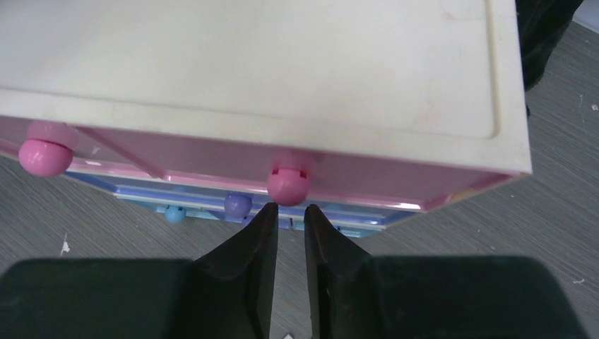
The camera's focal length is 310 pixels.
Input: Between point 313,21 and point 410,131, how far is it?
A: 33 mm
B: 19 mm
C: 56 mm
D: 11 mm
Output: C: 56 mm
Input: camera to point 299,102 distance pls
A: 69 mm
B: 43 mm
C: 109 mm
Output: C: 109 mm
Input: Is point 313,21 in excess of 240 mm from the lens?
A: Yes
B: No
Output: B: No
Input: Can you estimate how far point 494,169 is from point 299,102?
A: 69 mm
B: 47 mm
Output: A: 69 mm
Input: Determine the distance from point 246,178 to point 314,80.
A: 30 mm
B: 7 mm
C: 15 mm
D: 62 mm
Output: D: 62 mm
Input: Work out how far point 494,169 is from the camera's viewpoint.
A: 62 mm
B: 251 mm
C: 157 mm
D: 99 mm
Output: D: 99 mm
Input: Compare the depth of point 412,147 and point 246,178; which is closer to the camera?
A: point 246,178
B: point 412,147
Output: B: point 412,147
